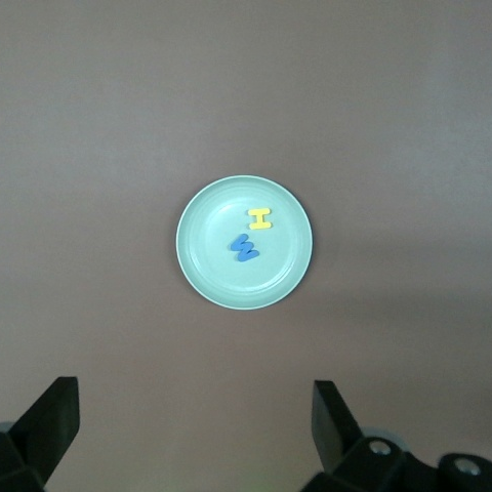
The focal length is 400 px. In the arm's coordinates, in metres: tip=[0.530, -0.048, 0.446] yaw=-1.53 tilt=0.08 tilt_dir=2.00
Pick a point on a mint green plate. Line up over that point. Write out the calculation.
Mint green plate: pixel (214, 219)
Going straight down, the gripper lands at: (238, 256)
Offset right in the image ≈ -0.035 m
Offset up in the image ≈ 0.055 m
Image right, in the arm's axes = (cos(yaw), sin(yaw)) = (cos(-1.53), sin(-1.53)) = (0.041, -0.999)
Image up, in the arm's axes = (-sin(yaw), cos(yaw)) = (0.999, 0.041)
Move = offset right · image right + offset up · image up = -0.035 · (0.041, -0.999) + 0.055 · (0.999, 0.041) = (0.054, 0.037) m
Goal = tip + move = (0.530, -0.048) + (0.054, 0.037) = (0.584, -0.011) m
Length of the move = √(0.054² + 0.037²) = 0.065 m
Lined up before moving (within 0.02 m)? 0.065 ≥ 0.02, so no
